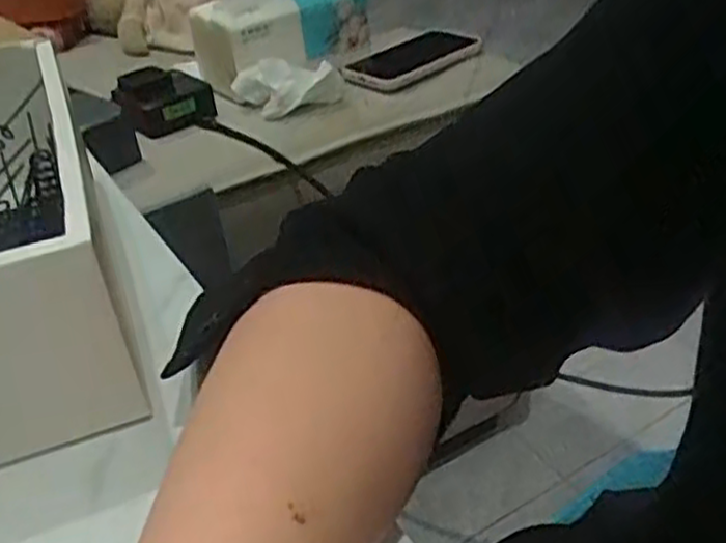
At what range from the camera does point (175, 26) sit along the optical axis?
3.698 ft

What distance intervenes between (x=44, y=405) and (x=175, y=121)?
15.97 inches

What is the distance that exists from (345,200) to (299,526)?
0.154 metres

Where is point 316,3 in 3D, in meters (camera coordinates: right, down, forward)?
(-0.041, -0.237, 0.687)

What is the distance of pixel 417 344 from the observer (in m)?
0.273

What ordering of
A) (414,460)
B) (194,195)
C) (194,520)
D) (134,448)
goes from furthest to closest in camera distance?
(194,195) > (134,448) > (414,460) > (194,520)

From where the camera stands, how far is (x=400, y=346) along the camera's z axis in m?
0.263

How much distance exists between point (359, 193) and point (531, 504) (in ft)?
2.500

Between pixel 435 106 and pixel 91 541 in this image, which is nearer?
pixel 91 541

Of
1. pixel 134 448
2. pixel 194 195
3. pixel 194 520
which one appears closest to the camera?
pixel 194 520

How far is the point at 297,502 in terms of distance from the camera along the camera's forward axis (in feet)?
0.678

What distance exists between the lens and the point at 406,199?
0.321 m

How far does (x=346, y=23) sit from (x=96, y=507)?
0.543m

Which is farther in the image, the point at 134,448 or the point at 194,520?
the point at 134,448

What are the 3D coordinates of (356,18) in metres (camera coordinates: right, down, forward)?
(-0.006, -0.235, 0.721)

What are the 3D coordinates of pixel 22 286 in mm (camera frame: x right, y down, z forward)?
(-112, 5, 255)

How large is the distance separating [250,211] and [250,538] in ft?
1.467

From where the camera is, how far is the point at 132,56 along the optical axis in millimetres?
1109

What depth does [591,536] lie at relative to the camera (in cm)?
55.8

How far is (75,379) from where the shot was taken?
28.2 cm

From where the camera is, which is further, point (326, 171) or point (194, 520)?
point (326, 171)

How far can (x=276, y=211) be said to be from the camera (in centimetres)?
65.2

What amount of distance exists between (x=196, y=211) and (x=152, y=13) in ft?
1.864
